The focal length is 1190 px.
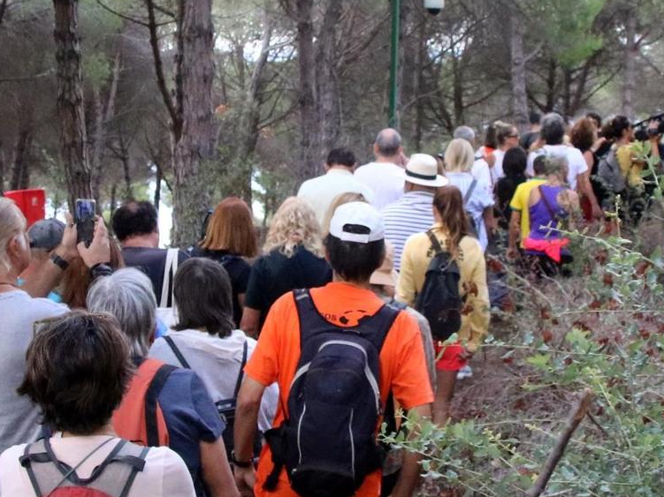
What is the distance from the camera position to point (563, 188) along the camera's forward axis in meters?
8.12

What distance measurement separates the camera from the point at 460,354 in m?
4.92

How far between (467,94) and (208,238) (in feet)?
92.0

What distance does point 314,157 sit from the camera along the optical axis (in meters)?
18.5

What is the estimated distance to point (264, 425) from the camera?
4455 mm

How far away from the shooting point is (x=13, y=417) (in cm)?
382

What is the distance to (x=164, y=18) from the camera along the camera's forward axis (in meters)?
29.6

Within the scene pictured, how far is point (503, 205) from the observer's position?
34.8ft

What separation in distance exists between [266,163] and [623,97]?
436 inches

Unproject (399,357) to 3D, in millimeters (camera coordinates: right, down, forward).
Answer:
(214, 354, 3844)

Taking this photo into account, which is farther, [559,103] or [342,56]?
[559,103]

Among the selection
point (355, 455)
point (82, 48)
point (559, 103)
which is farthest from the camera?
point (559, 103)

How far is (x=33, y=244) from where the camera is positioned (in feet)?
18.1

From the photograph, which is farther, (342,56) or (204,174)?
(342,56)

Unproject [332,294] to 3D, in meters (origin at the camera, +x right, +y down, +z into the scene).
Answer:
(0.00, 0.15, 3.93)

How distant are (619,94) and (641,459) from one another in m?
39.5

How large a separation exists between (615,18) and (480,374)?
26.3 meters

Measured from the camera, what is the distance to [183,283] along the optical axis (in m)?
4.30

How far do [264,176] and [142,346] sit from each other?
32095 millimetres

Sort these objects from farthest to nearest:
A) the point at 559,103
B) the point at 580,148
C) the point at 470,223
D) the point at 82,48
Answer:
1. the point at 559,103
2. the point at 82,48
3. the point at 580,148
4. the point at 470,223

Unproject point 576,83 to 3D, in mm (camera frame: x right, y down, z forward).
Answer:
(7246, -4901, 36041)

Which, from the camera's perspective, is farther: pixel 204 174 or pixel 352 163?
pixel 204 174

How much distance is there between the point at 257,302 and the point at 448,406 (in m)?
1.31
